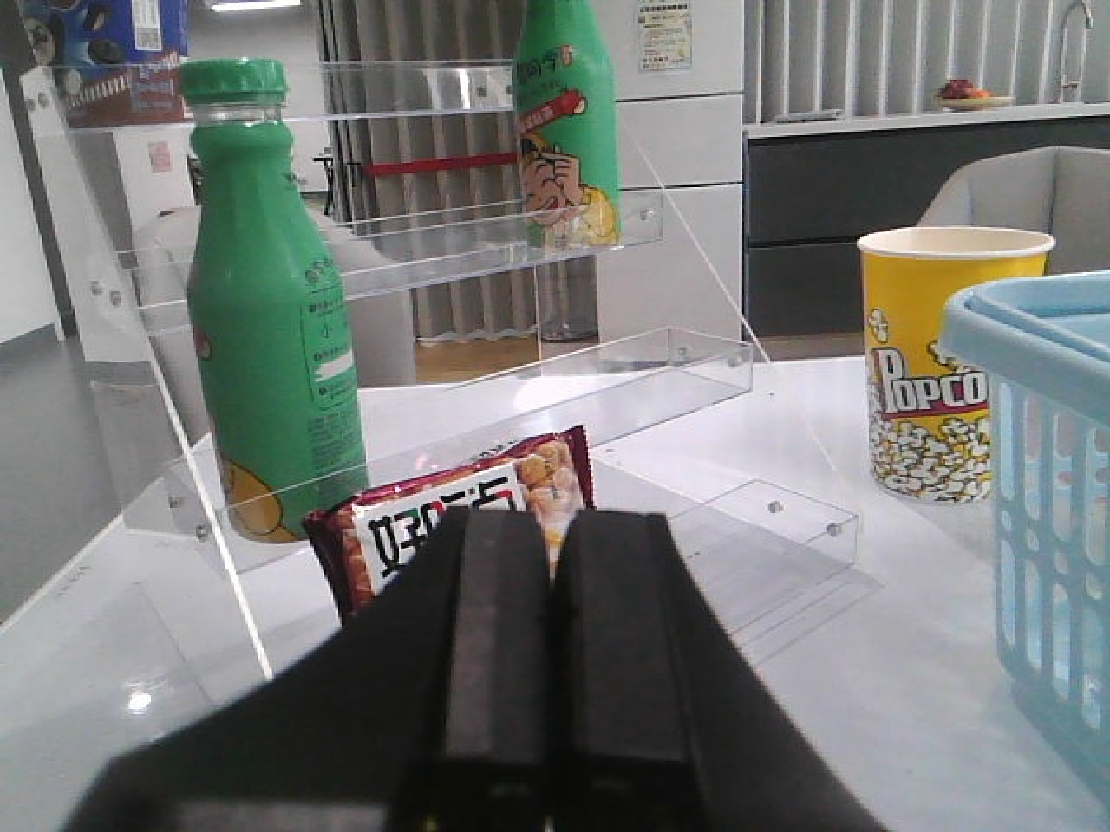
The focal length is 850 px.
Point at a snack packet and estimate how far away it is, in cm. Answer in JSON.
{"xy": [365, 538], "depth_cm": 35.0}
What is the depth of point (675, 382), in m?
0.512
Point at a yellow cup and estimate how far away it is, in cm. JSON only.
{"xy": [927, 399], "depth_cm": 56.9}
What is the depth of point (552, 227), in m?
0.532
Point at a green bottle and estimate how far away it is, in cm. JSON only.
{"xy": [267, 312], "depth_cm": 35.3}
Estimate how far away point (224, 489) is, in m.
0.385
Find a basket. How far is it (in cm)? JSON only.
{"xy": [1038, 330], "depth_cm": 31.7}
